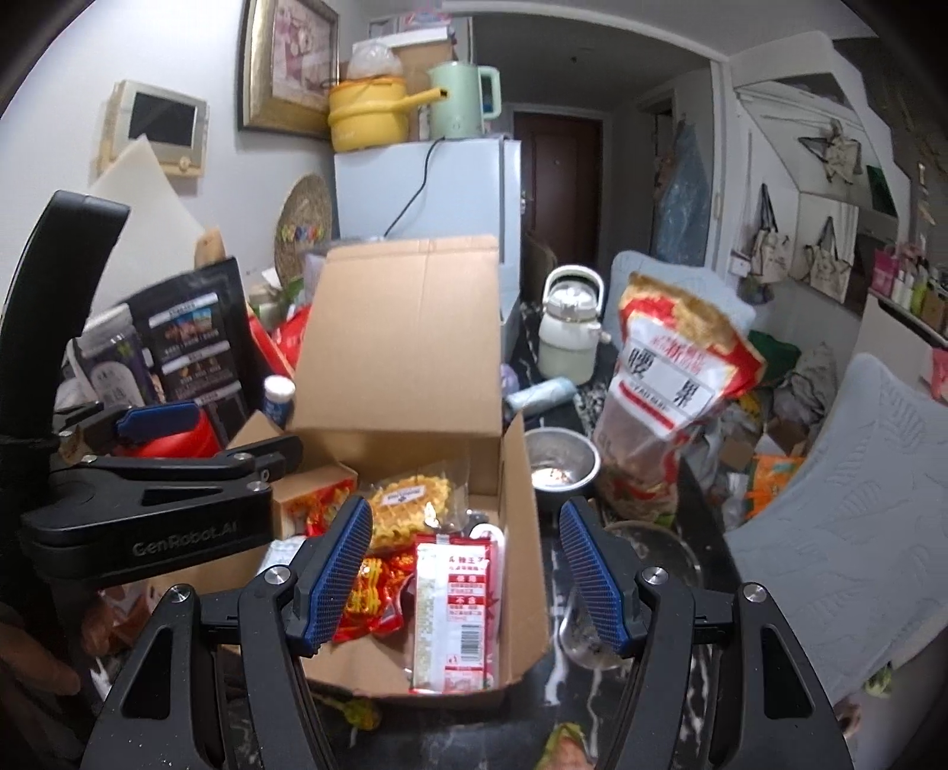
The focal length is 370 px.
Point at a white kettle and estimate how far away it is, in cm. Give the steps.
Location: (570, 330)
Edges: (540, 323), (601, 326)
Size in pixels = sqrt((601 - 540)^2 + (326 - 323)^2) = 61 px
Physical size ≈ 9.6 cm
Depth = focal length * physical size / size in pixels = 370 * 9.6 / 61 = 58.2 cm
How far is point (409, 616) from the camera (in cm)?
24.9
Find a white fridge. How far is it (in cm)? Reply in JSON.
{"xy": [472, 188], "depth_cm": 84.2}
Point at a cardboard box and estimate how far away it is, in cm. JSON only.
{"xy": [400, 359], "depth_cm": 38.0}
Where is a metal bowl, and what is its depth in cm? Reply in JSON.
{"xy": [564, 458], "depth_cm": 41.7}
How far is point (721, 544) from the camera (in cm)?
31.3
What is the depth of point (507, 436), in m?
0.334
